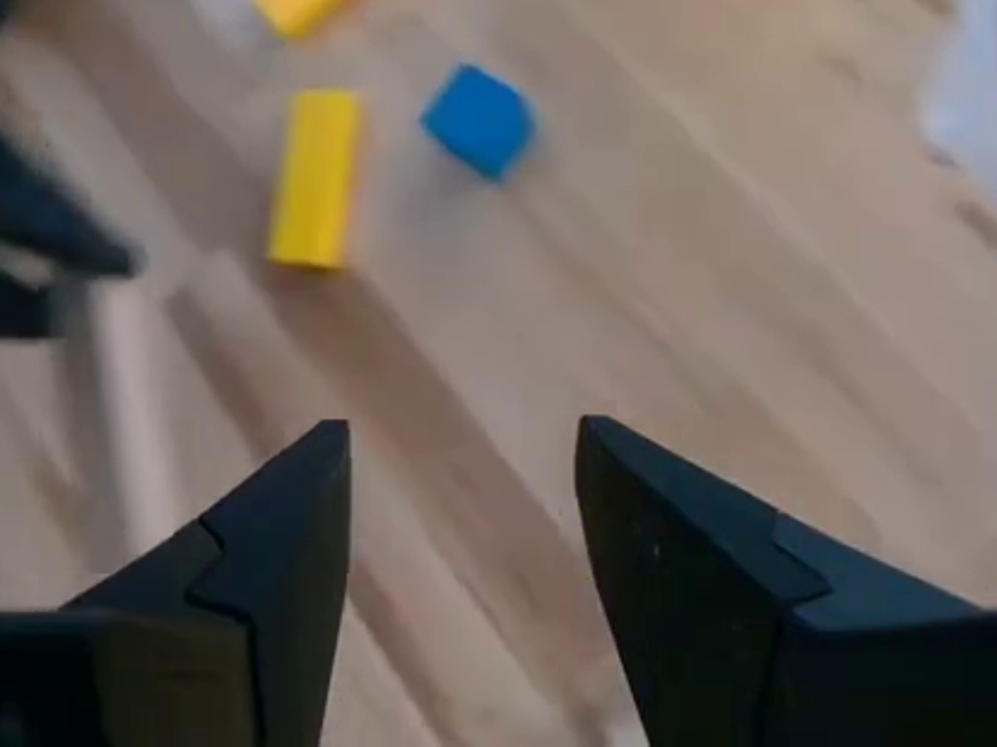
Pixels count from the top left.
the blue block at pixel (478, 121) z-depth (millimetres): 299
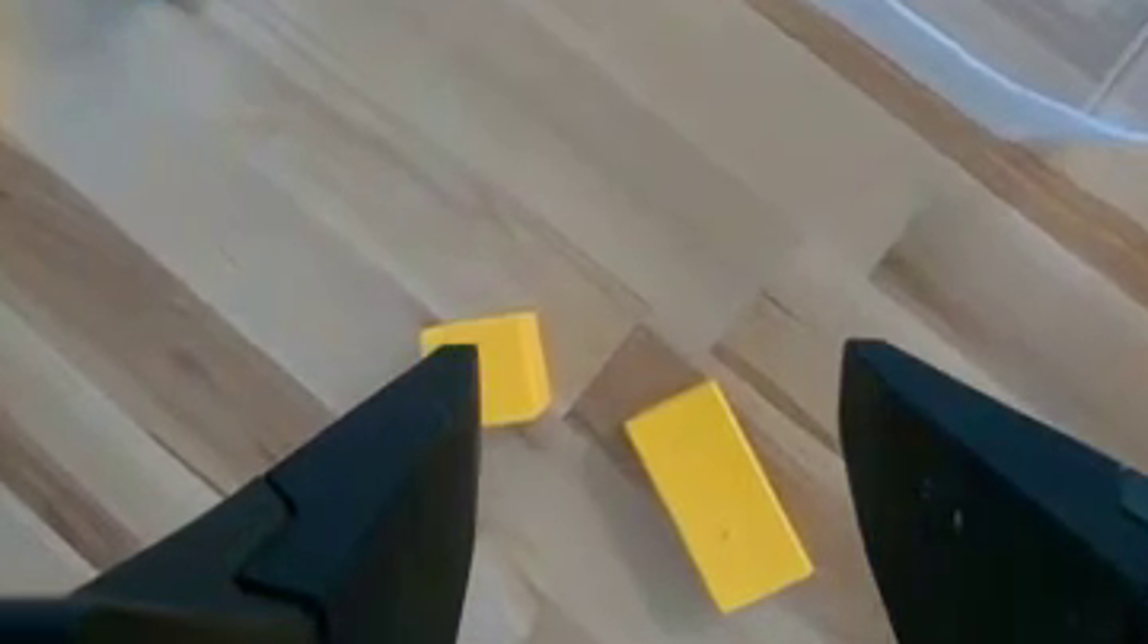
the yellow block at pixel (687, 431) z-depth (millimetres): 297
